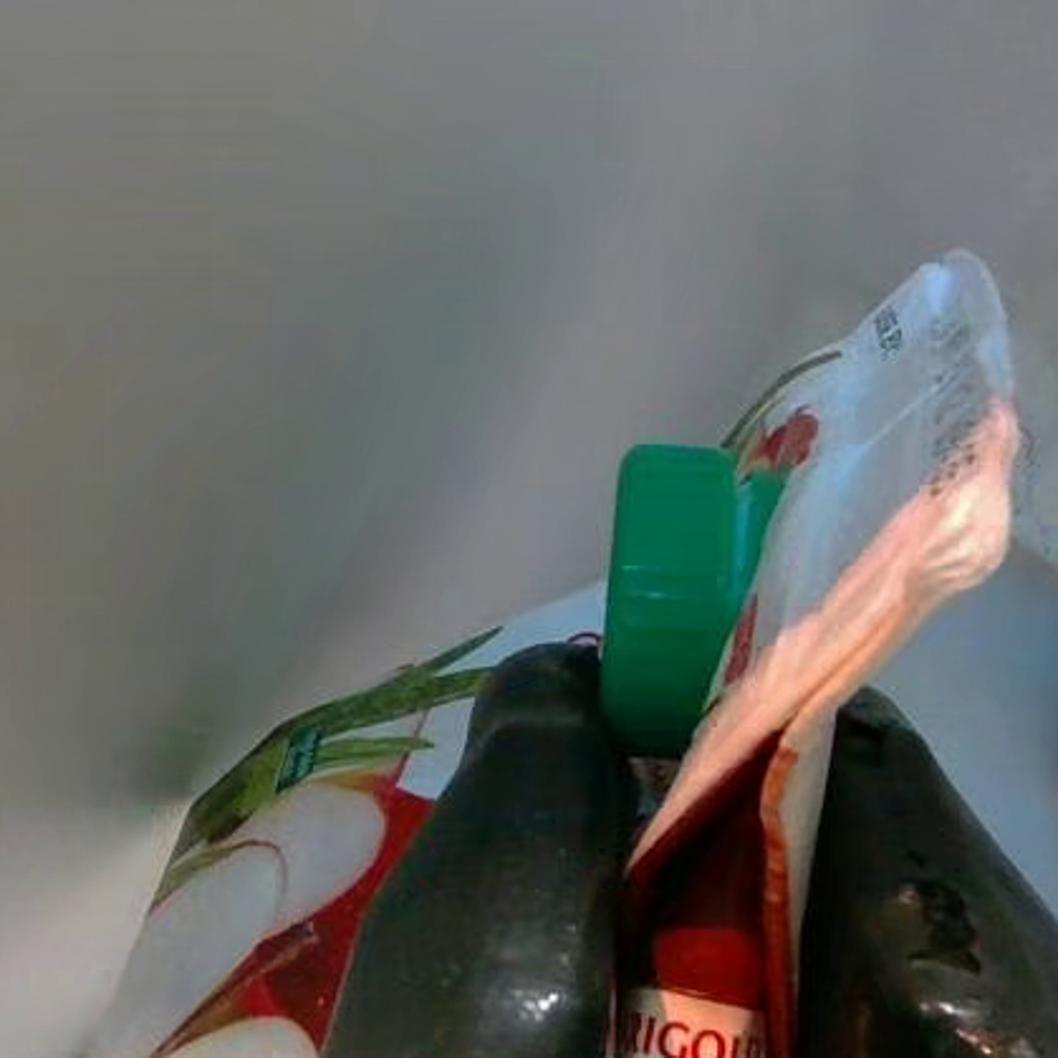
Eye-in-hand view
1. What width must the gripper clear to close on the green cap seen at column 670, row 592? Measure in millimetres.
10 millimetres.
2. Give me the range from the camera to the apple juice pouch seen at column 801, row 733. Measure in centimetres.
6.3 centimetres.
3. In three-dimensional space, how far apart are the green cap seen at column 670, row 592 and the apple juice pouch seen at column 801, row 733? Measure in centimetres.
1.9 centimetres.
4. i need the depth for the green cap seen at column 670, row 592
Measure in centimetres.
7.8 centimetres.
